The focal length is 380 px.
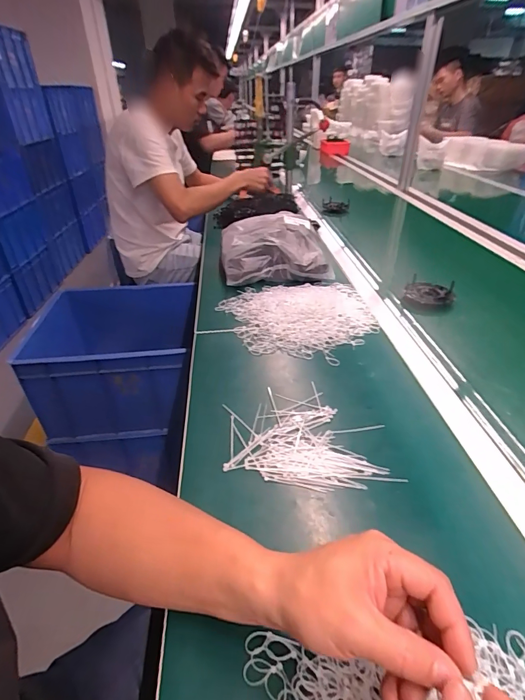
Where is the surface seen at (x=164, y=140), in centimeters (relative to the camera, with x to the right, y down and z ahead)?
(-28.5, -60.5, 109.3)

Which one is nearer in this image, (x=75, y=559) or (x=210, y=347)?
(x=75, y=559)

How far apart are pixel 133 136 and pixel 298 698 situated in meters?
1.271

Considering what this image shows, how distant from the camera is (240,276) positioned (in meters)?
0.814

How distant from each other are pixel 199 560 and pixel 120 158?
3.761 ft

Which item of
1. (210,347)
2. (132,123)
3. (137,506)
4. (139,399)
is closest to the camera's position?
(137,506)

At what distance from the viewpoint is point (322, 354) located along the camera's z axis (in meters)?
0.634

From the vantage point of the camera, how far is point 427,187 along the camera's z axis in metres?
2.281

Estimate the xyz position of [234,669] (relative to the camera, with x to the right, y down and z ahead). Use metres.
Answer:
(-0.022, 0.246, 0.291)

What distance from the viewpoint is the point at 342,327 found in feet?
2.269

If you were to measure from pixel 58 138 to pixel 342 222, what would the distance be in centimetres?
191.6

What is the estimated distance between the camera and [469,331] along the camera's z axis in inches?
27.18

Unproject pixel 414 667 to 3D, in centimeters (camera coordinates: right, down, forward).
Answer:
(8.6, 18.0, 21.5)

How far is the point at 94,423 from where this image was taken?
3.415 ft

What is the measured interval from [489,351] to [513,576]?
0.390m

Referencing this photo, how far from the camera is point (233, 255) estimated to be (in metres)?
0.854

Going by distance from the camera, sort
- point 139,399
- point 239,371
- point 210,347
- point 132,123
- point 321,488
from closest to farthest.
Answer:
1. point 321,488
2. point 239,371
3. point 210,347
4. point 139,399
5. point 132,123

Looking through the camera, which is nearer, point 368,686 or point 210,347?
point 368,686

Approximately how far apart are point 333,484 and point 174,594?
20.2 centimetres

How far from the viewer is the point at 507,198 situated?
7.246ft

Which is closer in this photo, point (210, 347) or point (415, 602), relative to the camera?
point (415, 602)

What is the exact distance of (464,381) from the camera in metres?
0.581

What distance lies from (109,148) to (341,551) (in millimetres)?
1239
